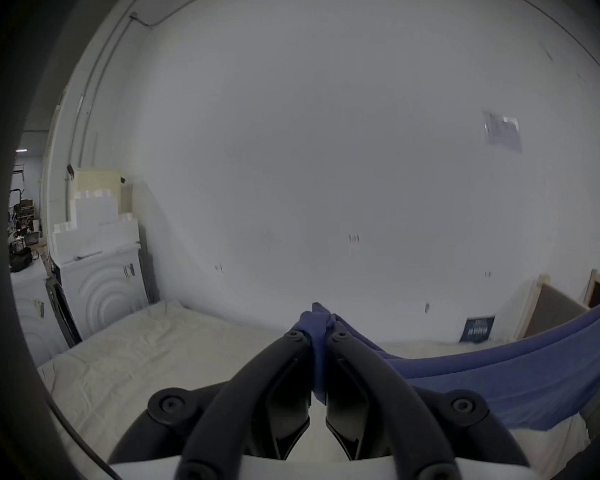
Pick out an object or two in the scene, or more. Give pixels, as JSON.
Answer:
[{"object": "shirt", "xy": [494, 379]}]

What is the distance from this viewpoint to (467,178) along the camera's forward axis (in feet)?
1.865

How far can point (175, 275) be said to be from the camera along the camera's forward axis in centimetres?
110.2

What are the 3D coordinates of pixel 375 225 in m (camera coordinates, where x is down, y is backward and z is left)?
(-0.052, -0.714, -0.276)

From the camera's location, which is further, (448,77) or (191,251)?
(191,251)

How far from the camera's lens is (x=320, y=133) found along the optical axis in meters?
0.712

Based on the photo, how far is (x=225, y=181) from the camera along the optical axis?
87.4 cm

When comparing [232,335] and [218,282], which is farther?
[218,282]

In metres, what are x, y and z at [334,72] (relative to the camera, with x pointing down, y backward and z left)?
(-0.693, -0.642, -0.127)

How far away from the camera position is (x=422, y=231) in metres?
0.662

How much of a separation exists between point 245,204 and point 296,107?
467 mm

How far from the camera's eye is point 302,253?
81.8 cm

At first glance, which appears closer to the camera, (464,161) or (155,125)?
(464,161)

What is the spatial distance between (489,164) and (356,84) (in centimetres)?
62.9

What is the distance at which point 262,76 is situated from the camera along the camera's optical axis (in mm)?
733

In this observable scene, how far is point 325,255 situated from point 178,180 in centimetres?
88.4

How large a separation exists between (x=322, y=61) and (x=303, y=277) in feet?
3.115

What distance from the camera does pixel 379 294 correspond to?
0.752 metres
